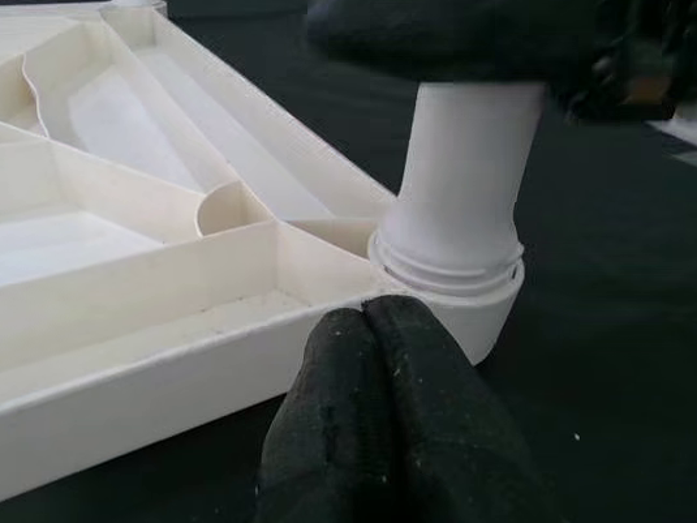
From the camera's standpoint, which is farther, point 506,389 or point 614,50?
point 506,389

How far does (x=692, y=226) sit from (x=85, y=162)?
335 millimetres

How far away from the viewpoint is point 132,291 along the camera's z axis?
19.3cm

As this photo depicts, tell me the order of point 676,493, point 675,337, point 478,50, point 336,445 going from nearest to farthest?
point 336,445 → point 478,50 → point 676,493 → point 675,337

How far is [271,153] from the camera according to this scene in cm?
33.1

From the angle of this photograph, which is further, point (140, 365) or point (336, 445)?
point (140, 365)

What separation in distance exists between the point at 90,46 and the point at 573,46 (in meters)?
0.442

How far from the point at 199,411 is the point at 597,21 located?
0.507 ft

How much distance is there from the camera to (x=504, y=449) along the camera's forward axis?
0.200ft

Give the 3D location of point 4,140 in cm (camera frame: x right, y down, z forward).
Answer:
(-18.8, -6.6, 28.1)

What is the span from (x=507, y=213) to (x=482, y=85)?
0.049 m

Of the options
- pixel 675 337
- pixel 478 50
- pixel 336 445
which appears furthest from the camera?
pixel 675 337

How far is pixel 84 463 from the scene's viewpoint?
0.155 meters

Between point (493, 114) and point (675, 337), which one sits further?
point (675, 337)

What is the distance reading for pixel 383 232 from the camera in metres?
0.198

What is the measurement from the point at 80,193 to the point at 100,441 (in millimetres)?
159

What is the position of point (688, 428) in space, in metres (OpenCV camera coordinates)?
(0.119, 0.058, 0.187)

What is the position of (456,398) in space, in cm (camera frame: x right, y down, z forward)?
(1.3, 1.7, 6.6)

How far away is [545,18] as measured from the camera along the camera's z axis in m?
0.126

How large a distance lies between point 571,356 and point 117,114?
323mm

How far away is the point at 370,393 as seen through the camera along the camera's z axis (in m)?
0.069

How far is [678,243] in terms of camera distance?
0.294 m

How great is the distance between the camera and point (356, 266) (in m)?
0.199
